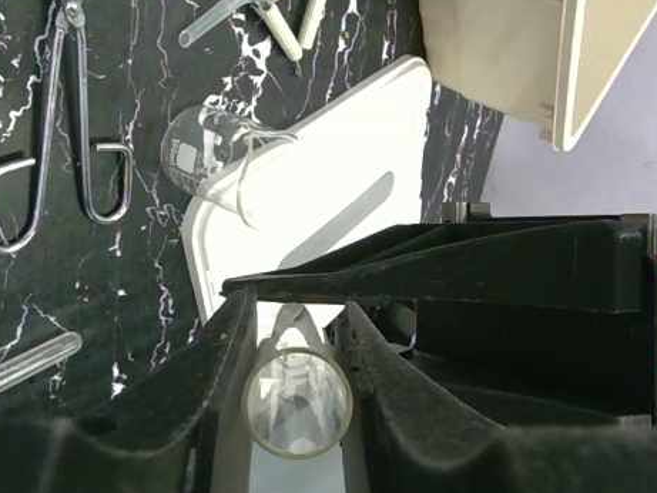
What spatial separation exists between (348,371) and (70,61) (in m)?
0.249

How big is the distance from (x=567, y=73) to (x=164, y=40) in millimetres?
288

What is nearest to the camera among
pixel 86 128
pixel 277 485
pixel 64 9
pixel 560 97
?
pixel 64 9

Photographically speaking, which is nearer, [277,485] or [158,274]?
[158,274]

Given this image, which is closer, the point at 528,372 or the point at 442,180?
the point at 528,372

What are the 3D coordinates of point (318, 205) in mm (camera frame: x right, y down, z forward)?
(-8, -33, 494)

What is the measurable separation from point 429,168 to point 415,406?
618 mm

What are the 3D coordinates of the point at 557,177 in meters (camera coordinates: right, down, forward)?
(0.305, -0.092, 0.827)

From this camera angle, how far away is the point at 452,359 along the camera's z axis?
0.214 metres

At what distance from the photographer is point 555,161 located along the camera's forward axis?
823 mm

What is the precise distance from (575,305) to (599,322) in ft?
0.046

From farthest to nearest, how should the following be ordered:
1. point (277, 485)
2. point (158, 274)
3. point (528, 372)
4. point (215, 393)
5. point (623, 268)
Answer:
point (277, 485), point (158, 274), point (528, 372), point (623, 268), point (215, 393)

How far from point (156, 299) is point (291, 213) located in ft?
0.404

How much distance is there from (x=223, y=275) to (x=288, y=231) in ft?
0.224

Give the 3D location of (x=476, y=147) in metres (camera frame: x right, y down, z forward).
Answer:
(0.185, -0.125, 0.776)

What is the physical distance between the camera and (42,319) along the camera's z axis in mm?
334

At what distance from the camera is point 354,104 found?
19.14 inches

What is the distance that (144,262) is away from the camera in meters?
0.380

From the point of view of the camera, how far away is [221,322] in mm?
115

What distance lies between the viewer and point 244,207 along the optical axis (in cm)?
42.1

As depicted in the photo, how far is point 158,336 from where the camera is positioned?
42.1 centimetres

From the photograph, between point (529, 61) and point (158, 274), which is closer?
point (158, 274)

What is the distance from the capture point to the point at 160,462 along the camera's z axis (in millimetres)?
45
